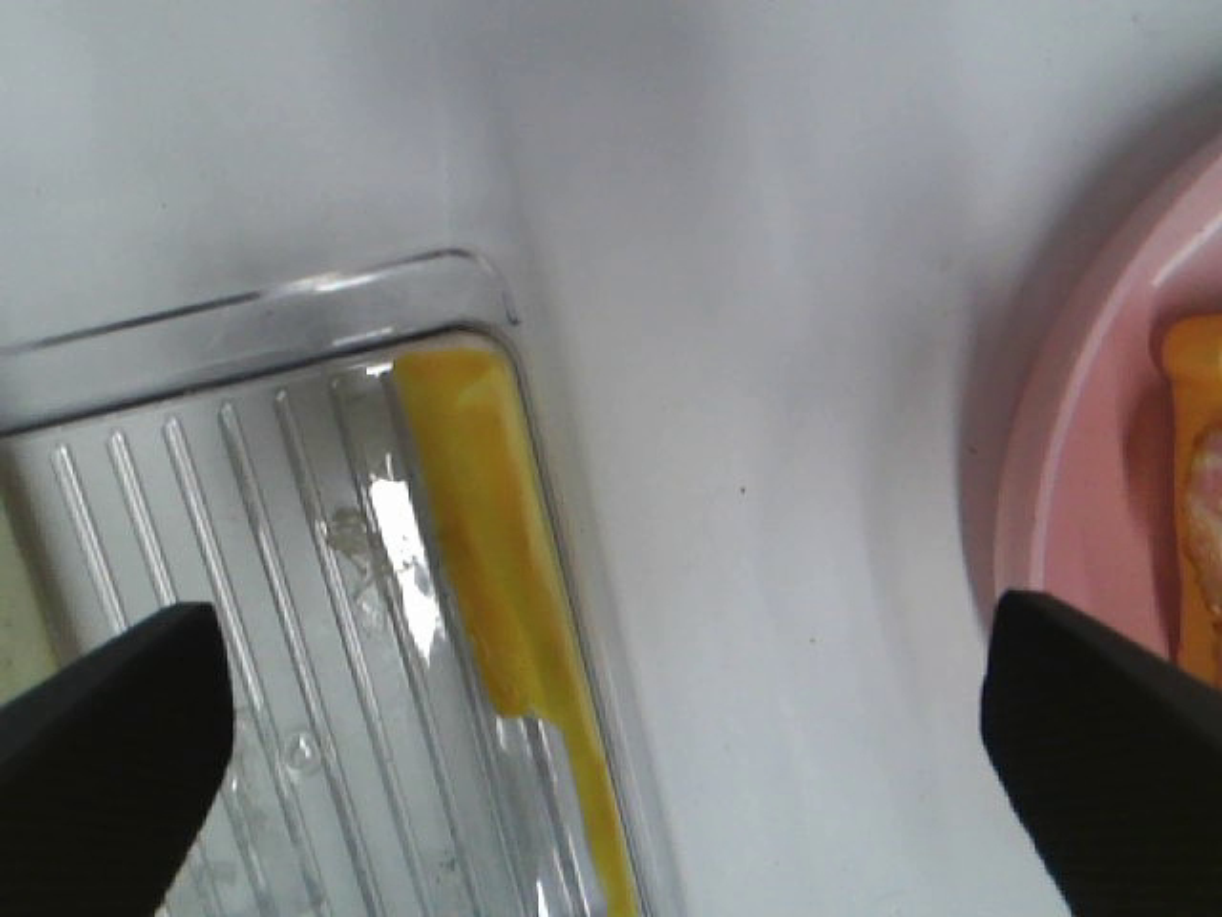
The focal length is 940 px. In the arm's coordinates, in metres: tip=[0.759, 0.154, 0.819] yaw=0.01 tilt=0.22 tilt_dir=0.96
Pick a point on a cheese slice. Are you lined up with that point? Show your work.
Cheese slice: at (506, 575)
Where the gripper would land: (548, 487)
Error right in the picture ≈ -0.010 m
Error up in the picture ≈ -0.016 m
Picture right, in the arm's axes = (cos(yaw), sin(yaw)) = (cos(0.01), sin(0.01)) = (1.000, 0.010)
Picture up, in the arm's axes = (-sin(yaw), cos(yaw)) = (-0.010, 1.000)
Move = error right · picture right + error up · picture up = -0.010 · (1.000, 0.010) + (-0.016) · (-0.010, 1.000) = (-0.010, -0.016) m
Goal = tip + move = (0.759, 0.154) + (-0.010, -0.016) = (0.749, 0.138) m
Distance to move = √((-0.010)² + (-0.016)²) = 0.019 m
Lined up (within 0.02 m)? 0.019 < 0.02, so yes
